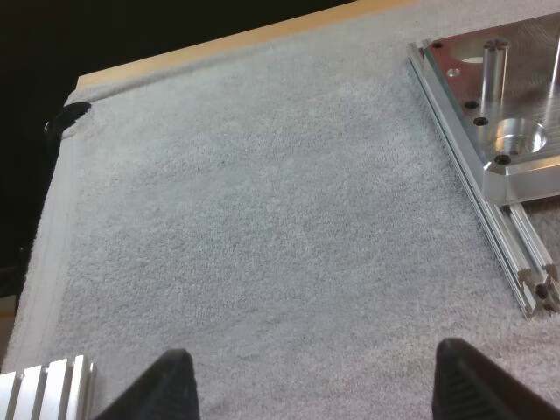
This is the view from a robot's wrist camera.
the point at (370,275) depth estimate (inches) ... 15.7
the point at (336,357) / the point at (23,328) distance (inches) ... 10.1
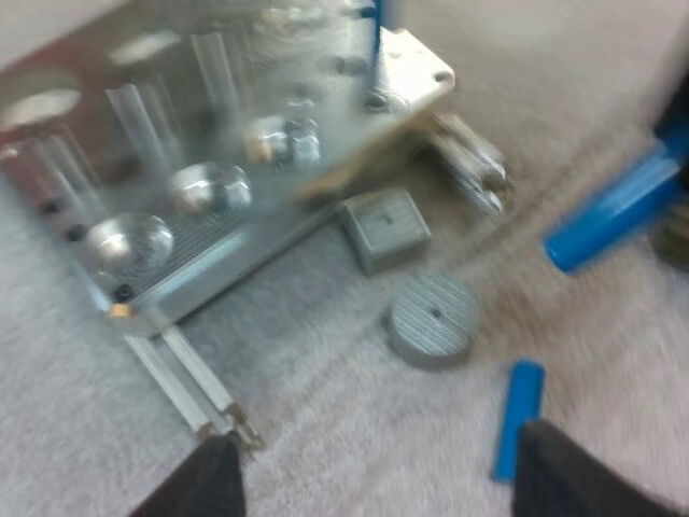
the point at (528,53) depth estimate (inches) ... 18.9
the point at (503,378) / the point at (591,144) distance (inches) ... 7.1
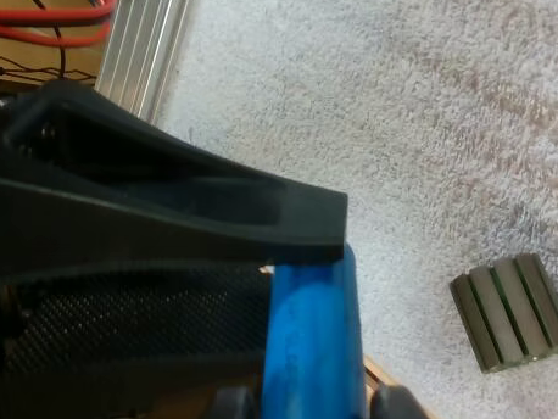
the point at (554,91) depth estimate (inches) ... 12.8
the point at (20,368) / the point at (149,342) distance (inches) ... 1.0
